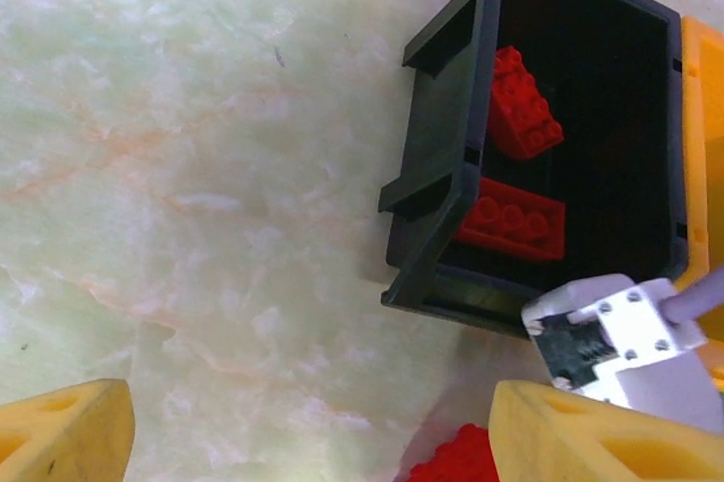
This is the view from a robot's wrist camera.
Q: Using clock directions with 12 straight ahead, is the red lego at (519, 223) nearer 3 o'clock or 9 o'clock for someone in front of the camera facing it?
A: 9 o'clock
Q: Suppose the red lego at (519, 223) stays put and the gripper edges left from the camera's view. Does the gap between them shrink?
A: no
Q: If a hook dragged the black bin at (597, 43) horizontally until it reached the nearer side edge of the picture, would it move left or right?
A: right
